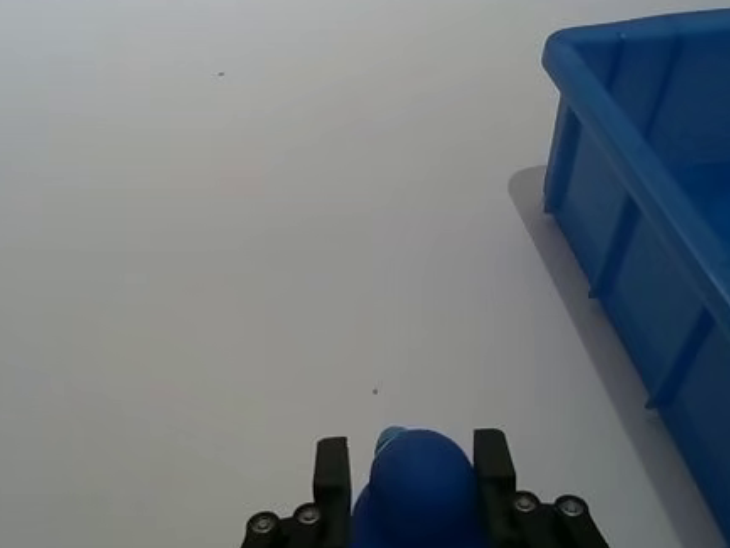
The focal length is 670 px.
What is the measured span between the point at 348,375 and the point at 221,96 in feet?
0.53

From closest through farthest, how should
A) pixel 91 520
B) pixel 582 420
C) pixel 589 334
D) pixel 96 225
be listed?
pixel 91 520 < pixel 582 420 < pixel 589 334 < pixel 96 225

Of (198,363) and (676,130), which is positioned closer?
(198,363)

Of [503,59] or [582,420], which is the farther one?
[503,59]

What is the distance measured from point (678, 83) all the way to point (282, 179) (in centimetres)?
16.2

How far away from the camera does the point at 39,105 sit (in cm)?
30.8

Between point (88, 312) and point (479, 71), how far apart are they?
220 mm

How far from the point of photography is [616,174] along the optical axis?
20.6 centimetres

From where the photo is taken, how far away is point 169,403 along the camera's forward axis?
0.22 meters

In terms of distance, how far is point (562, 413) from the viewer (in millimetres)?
219

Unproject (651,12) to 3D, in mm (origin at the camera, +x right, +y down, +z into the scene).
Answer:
(169, -154, 380)

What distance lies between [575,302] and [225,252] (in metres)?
0.13

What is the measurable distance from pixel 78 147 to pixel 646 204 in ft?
0.76

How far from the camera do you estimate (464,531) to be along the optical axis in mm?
162

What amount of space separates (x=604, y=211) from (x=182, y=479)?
16.2cm

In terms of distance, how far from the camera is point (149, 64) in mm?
332

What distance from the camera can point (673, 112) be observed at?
25.8cm

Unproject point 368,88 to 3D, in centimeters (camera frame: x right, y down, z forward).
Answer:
(0.2, -9.2, 32.4)

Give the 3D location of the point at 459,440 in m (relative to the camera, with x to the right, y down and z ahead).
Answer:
(0.030, 0.053, 0.214)

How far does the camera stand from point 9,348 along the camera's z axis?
0.23 meters

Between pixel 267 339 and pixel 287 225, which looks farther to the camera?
pixel 287 225

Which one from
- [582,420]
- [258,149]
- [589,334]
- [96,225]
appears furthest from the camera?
[258,149]

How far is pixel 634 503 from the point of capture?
0.20 m
